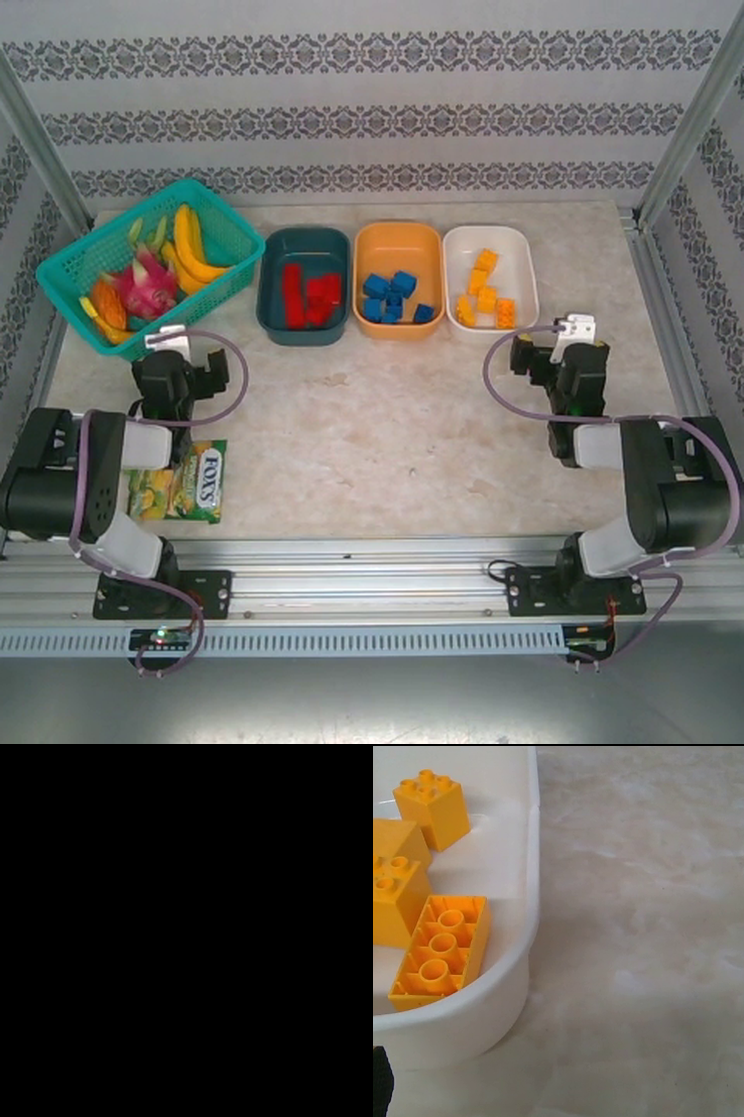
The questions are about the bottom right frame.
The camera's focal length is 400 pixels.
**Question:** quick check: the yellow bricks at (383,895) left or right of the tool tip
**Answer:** The yellow bricks at (383,895)? left.

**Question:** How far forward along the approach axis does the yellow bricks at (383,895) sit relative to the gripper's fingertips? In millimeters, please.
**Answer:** About 111 millimeters along the axis.

